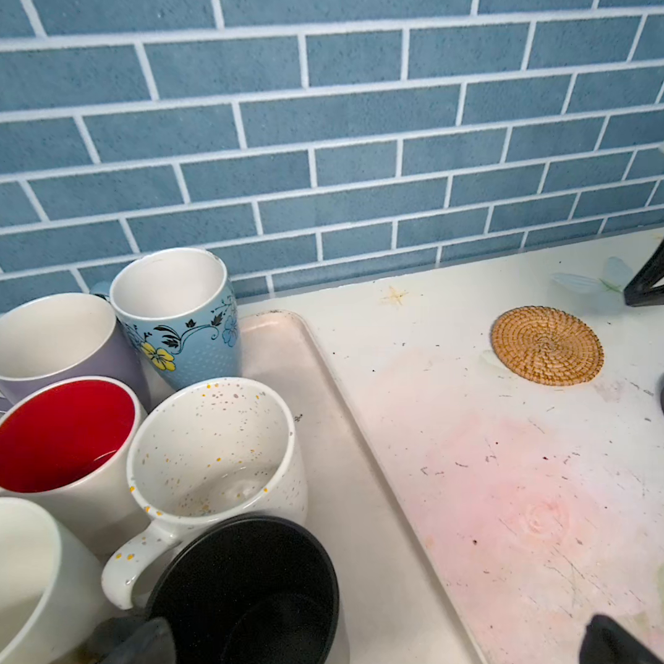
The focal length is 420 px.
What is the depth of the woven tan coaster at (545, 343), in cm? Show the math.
Actual size ≈ 11.0 cm
Opposite edges: (490, 332), (603, 360)
Size in the image = √((603 - 490)² + (360 - 332)²) = 116 px
Depth = focal length · actual size / size in the image = 420 · 11.0 / 116 = 39.8 cm
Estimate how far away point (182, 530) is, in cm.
20.4
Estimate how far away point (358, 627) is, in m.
0.26
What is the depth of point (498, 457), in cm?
34.0
